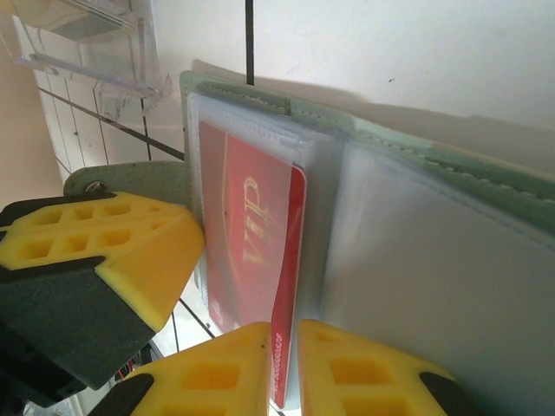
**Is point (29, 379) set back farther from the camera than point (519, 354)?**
yep

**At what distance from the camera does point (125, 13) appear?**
14.9 cm

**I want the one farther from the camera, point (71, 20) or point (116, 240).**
point (71, 20)

